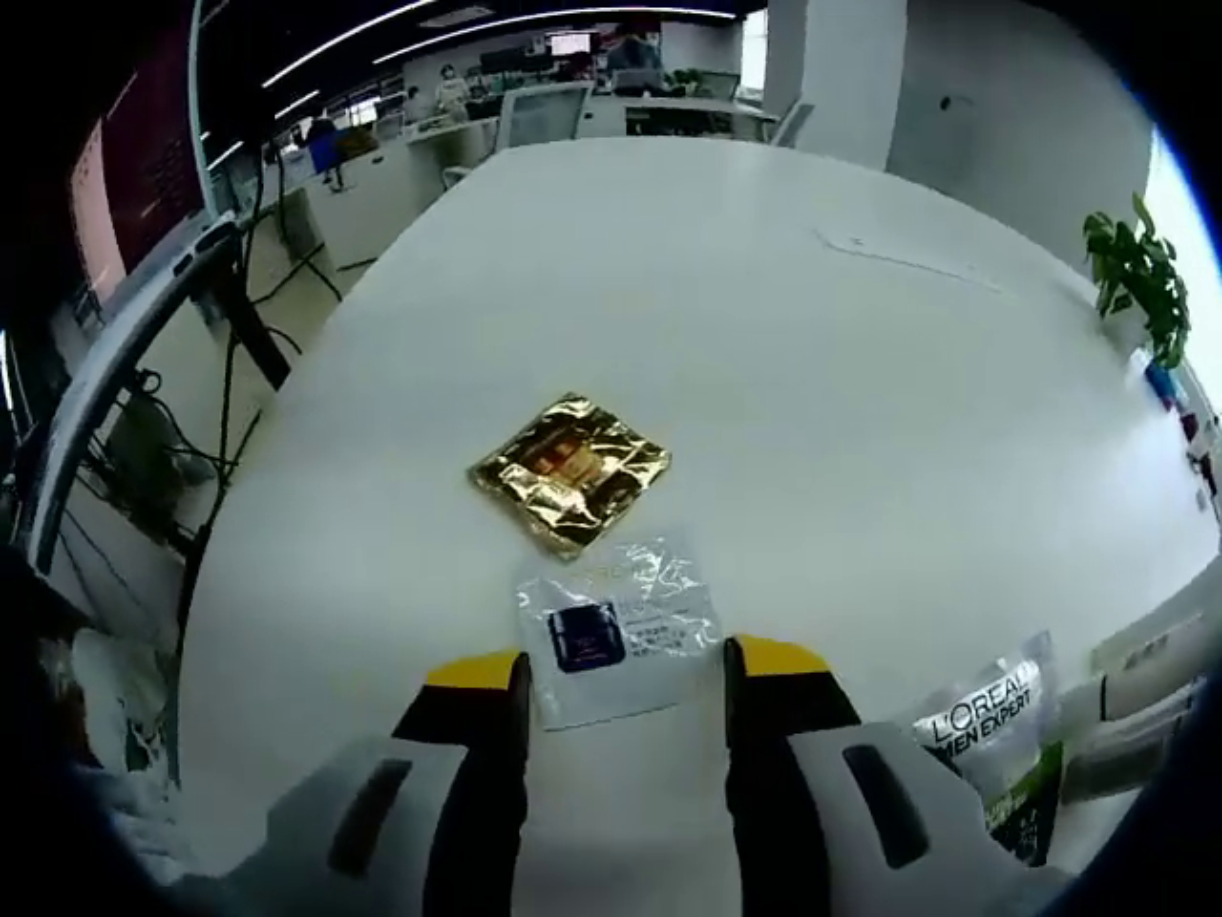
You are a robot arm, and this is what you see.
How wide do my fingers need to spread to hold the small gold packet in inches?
Approximately 2.3 inches.
